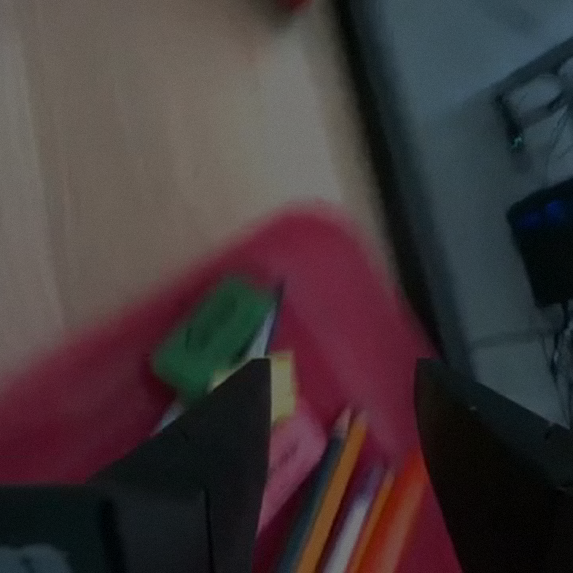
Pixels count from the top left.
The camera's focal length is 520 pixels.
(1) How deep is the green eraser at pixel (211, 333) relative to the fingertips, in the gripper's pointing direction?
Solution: 5.8 cm.
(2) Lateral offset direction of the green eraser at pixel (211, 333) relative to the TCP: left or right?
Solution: Left.
